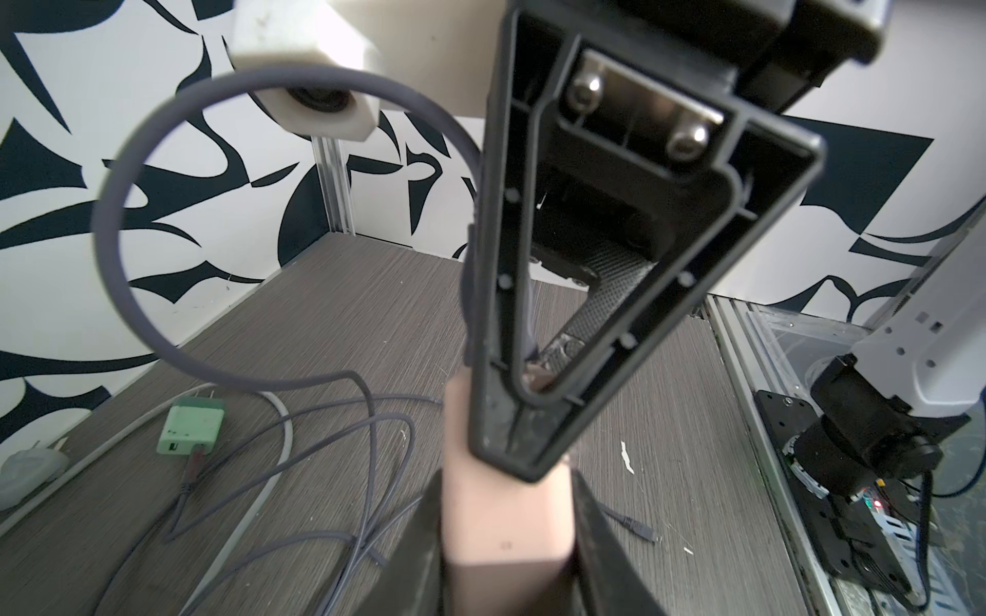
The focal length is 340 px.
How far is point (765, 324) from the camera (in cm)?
61.1
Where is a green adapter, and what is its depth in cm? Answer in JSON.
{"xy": [193, 422], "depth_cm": 36.2}
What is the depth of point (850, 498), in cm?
36.6
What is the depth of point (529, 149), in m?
0.069
